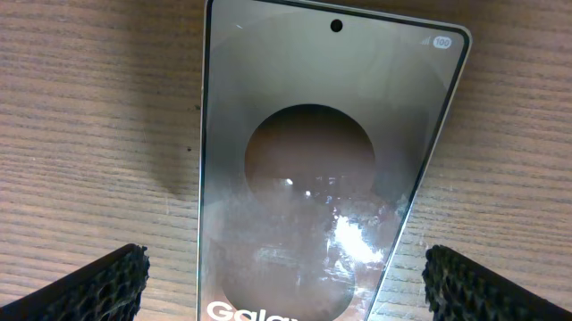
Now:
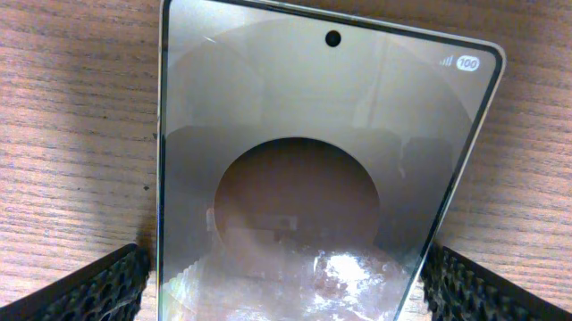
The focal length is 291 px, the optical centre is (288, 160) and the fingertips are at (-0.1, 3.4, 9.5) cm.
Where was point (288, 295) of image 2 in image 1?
[303, 235]
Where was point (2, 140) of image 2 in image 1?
[79, 112]
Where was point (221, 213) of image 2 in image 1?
[249, 169]
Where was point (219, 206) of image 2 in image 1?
[248, 163]
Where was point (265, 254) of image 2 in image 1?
[285, 200]
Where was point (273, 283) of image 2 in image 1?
[291, 224]
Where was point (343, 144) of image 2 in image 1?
[346, 109]
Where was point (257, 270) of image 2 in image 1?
[278, 214]
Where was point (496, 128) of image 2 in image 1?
[473, 96]
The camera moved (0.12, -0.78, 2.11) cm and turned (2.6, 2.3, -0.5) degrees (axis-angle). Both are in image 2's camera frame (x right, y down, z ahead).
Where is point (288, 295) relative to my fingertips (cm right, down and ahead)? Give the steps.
Match in image 1: (303, 235)
Lens distortion: small
With the camera's turn undone = (303, 235) rotated by (-2.6, -2.3, 0.5) degrees = (291, 249)
Disparity in y = 249 - 295 = -46 px
Pixels from centre = 249 - 160 = 89 px
Depth = (focal length * move down - pixels from centre * move ahead) / disparity = (291 * (-0.78) - 89 * 2.11) / (-46) = (-226.98 - 187.79) / (-46) = -414.77 / (-46) = 9.0 cm
Right of the camera = (x - centre x) * depth / focal length = (288 - 288) * 9.0 / 291 = 0.0 cm
Down from the camera = (y - centre y) * depth / focal length = (295 - 160) * 9.0 / 291 = 4.2 cm
Offset = (right, down, depth) - fingertips = (0.0, 4.2, 9.0) - (-0.1, 3.4, 9.5) = (0.1, 0.8, -0.5) cm
Is that point where the fingertips would close? yes
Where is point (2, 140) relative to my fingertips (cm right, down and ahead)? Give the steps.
Match in image 1: (79, 112)
Lens distortion: small
With the camera's turn undone = (79, 112) rotated by (-2.6, -2.3, 0.5) degrees = (63, 122)
Disparity in x = 63 - 2 = 61 px
Pixels from centre = 63 - 288 = -225 px
Depth = (focal length * move right - pixels from centre * move ahead) / disparity = (291 * 0.12 - (-225) * 2.11) / 61 = (34.92 - (-474.75)) / 61 = 509.67 / 61 = 8.4 cm
Right of the camera = (x - centre x) * depth / focal length = (2 - 288) * 8.4 / 291 = -8.3 cm
Down from the camera = (y - centre y) * depth / focal length = (140 - 160) * 8.4 / 291 = -0.6 cm
Offset = (right, down, depth) - fingertips = (-8.3, -0.6, 8.4) - (-0.1, 3.4, 9.5) = (-8.2, -4.0, -1.1) cm
Is that point where the fingertips would close? no
